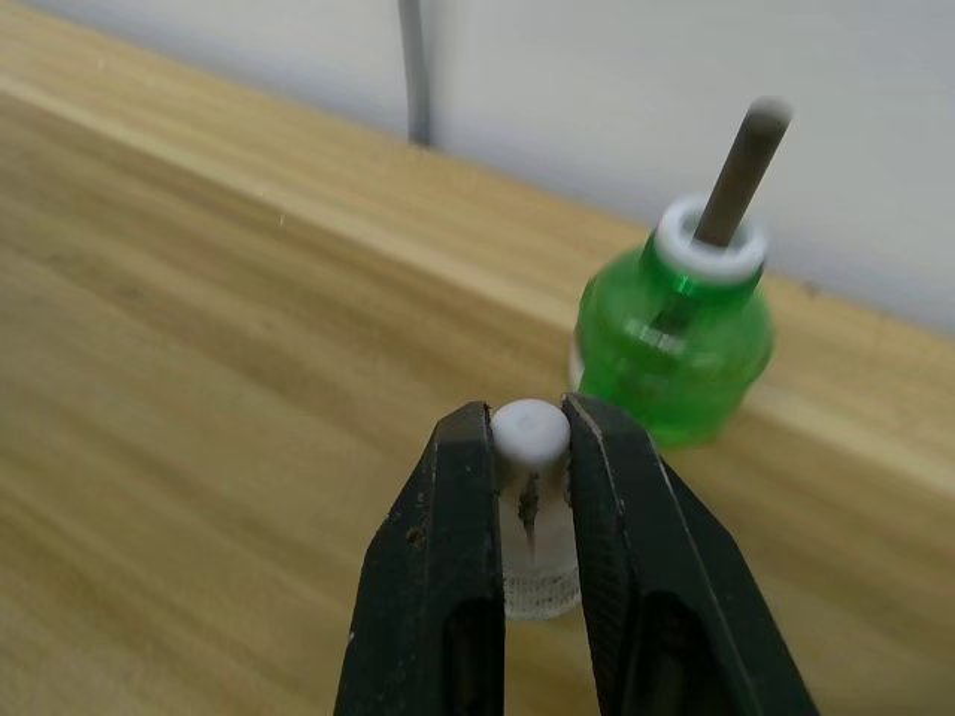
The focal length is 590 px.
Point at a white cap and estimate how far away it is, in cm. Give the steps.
Position in the image: (711, 264)
Edges: (663, 217), (755, 272)
Size in pixels = sqrt((755 - 663)^2 + (272 - 217)^2) = 107 px
Real size ≈ 2.2 cm
Distance from the camera = focal length * real size / size in pixels = 590 * 2.2 / 107 = 12.1 cm
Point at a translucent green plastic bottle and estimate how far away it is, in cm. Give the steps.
Position in the image: (675, 327)
Edges: (604, 267), (760, 373)
Size in pixels = sqrt((760 - 604)^2 + (373 - 267)^2) = 189 px
Real size ≈ 4.4 cm
Distance from the camera = focal length * real size / size in pixels = 590 * 4.4 / 189 = 13.7 cm
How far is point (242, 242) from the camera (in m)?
0.21
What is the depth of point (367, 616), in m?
0.06
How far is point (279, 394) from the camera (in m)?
0.17
